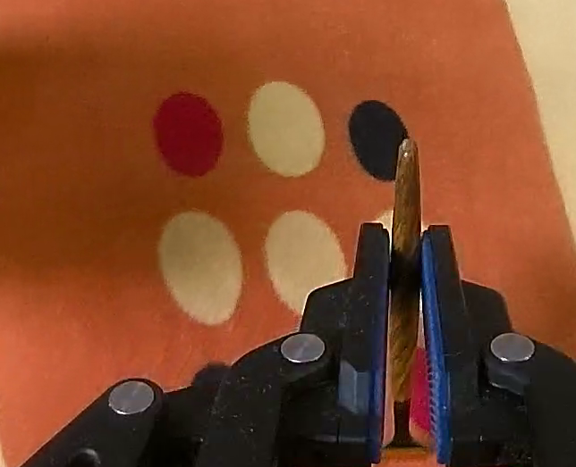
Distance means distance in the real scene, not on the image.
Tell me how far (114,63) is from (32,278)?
94 millimetres

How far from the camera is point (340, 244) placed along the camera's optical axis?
0.712 feet

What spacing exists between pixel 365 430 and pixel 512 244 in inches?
7.02

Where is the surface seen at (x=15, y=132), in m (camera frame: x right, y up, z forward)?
(-0.112, 0.034, 0.203)

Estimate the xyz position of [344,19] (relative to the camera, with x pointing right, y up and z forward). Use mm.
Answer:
(25, 99, 242)

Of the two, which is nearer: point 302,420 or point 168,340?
point 302,420

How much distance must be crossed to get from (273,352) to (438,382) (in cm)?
2.6

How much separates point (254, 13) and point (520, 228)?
15.5 cm

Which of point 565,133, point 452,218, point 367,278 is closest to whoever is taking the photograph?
point 367,278

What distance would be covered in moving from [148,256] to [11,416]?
0.275 feet

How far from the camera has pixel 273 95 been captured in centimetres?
22.6

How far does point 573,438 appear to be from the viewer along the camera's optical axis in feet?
0.20

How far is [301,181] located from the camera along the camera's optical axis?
22.0 cm

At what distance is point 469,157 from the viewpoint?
0.24 m

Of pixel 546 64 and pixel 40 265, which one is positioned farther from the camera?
pixel 546 64

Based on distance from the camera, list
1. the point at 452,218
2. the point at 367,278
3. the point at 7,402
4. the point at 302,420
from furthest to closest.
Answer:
the point at 452,218 > the point at 7,402 > the point at 367,278 > the point at 302,420

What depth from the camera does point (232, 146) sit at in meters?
0.22

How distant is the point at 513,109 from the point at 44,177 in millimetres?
214

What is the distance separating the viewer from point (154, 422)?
0.07 meters

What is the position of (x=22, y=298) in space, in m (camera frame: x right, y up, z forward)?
(-0.100, -0.029, 0.190)

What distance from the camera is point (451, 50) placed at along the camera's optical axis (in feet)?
0.82

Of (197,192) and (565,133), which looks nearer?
(197,192)

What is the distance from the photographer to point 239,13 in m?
0.23
